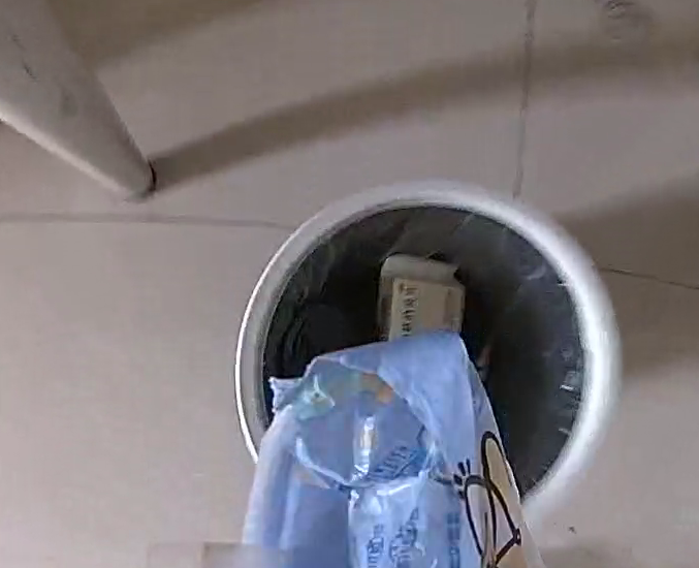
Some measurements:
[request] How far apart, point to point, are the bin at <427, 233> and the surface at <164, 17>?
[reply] 0.432m
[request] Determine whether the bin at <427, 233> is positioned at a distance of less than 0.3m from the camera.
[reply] nope
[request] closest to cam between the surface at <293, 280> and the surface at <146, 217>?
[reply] the surface at <293, 280>
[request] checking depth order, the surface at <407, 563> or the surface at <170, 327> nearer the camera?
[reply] the surface at <407, 563>
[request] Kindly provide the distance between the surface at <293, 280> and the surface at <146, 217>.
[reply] 0.305m
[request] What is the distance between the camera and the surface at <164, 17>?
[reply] 0.659m
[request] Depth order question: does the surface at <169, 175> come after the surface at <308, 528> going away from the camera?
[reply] yep
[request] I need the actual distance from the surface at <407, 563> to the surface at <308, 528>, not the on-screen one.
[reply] 0.017m
